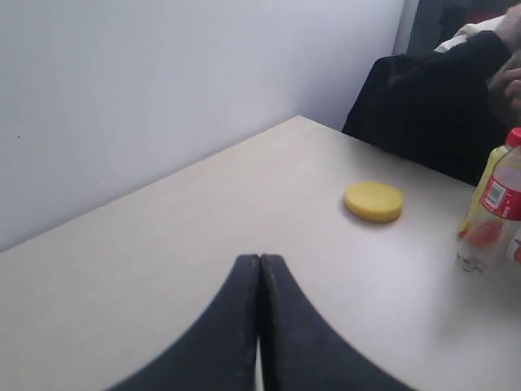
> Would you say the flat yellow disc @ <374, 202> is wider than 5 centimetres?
Yes.
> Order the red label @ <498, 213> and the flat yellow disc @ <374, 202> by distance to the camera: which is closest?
The red label.
